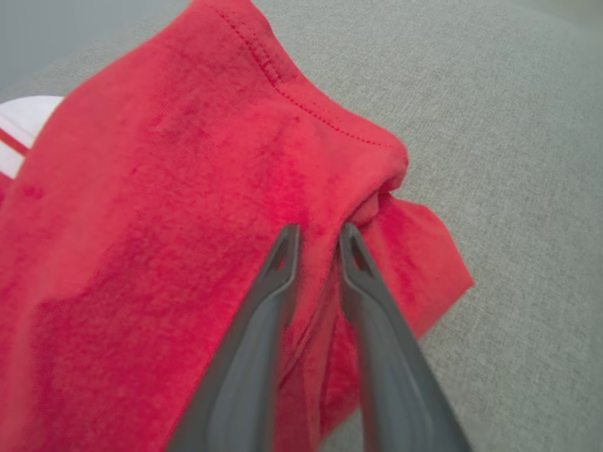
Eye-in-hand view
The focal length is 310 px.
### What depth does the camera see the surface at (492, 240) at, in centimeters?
15.7

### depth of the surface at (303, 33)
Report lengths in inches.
10.4

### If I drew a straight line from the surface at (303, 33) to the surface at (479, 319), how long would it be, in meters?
0.260

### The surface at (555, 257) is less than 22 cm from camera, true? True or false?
True.

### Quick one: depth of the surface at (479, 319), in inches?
5.4

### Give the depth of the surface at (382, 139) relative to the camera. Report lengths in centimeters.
13.6

